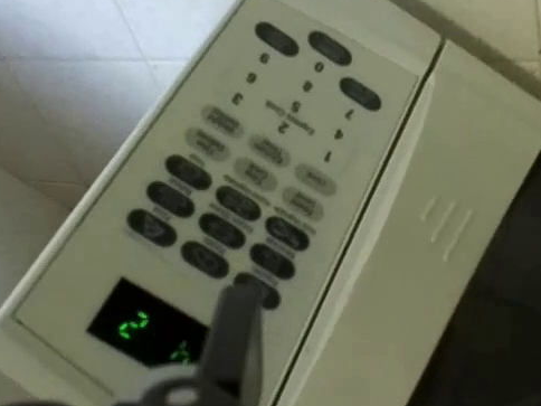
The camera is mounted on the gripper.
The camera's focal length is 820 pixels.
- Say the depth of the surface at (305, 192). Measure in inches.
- approximately 10.8 inches
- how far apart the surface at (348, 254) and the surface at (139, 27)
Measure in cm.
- approximately 23.5 centimeters
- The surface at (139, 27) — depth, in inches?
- approximately 17.3 inches
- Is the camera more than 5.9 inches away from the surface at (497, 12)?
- yes
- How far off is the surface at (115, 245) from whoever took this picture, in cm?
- approximately 24.1 centimeters
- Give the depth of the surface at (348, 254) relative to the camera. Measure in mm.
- approximately 254 millimeters
